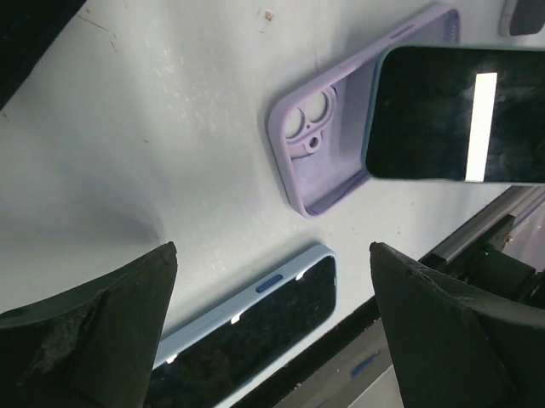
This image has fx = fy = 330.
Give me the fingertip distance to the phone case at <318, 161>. Around 6.7 centimeters, I'd say.
